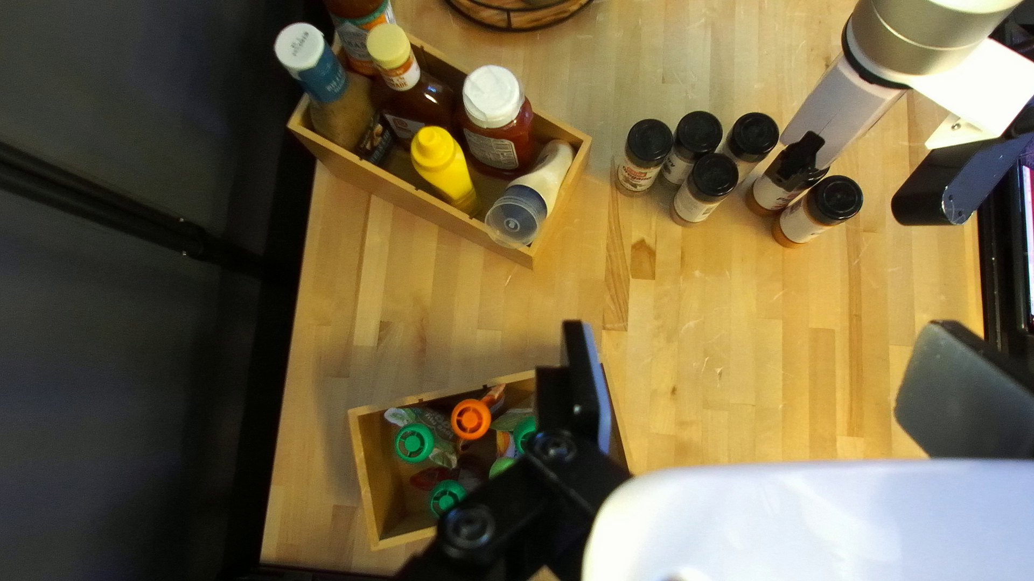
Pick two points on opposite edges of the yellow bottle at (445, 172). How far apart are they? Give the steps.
Real size ~ 3.9 cm
Edges: (432, 184), (463, 157)
Size in the image = sqrt((463 - 432)**2 + (184 - 157)**2) = 41 px
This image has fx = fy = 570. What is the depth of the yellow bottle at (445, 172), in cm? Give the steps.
Depth = focal length * real size / size in the image = 570 * 3.9 / 41 = 54.2 cm
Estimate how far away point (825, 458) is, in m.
0.598
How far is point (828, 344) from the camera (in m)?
0.618
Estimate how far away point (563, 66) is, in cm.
68.8
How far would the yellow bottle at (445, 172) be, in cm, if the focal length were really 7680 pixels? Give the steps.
Depth = focal length * real size / size in the image = 7680 * 3.9 / 41 = 730.5 cm
